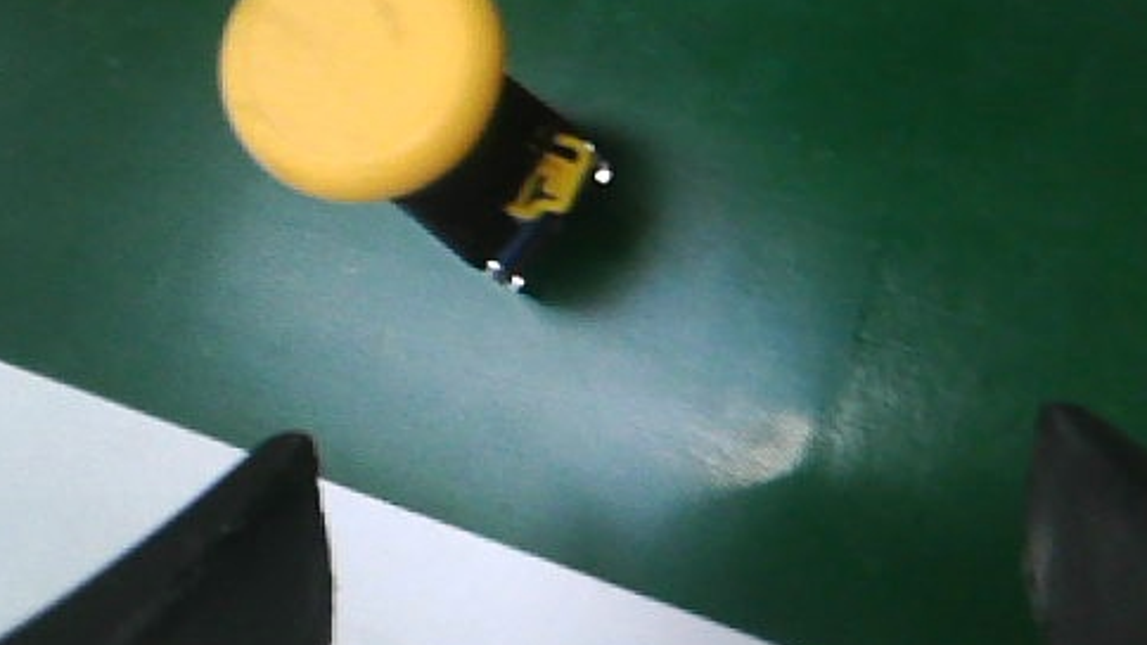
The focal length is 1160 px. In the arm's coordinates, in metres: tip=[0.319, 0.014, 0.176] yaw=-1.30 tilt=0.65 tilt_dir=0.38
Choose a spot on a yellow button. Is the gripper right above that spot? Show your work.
Yellow button: pixel (366, 36)
Going straight down, the gripper lands at: (736, 524)
Offset right in the image ≈ -0.040 m
Offset up in the image ≈ 0.057 m
Image right, in the arm's axes = (cos(yaw), sin(yaw)) = (cos(-1.30), sin(-1.30)) = (0.267, -0.964)
Image up, in the arm's axes = (-sin(yaw), cos(yaw)) = (0.964, 0.267)
Move = offset right · image right + offset up · image up = -0.040 · (0.267, -0.964) + 0.057 · (0.964, 0.267) = (0.044, 0.054) m
Goal = tip + move = (0.319, 0.014) + (0.044, 0.054) = (0.363, 0.068) m
Distance to move = √(0.044² + 0.054²) = 0.070 m
Lined up (within 0.02 m)? 0.070 ≥ 0.02, so no
